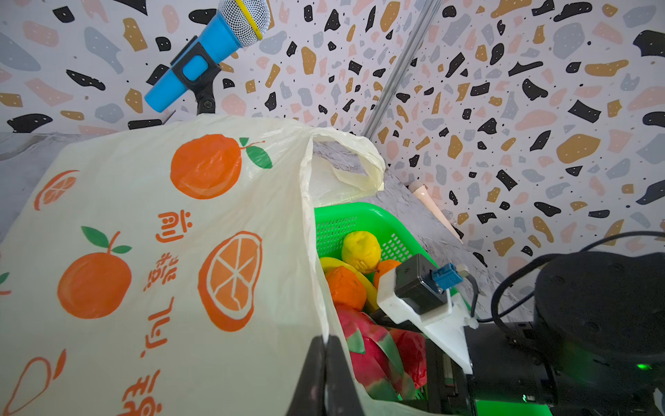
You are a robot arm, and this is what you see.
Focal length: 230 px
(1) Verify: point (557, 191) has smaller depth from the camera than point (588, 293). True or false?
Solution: false
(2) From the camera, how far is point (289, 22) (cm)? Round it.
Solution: 48 centimeters
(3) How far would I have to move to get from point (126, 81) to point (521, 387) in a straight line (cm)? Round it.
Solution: 64 centimeters
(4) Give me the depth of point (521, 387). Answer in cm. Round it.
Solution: 17 centimeters
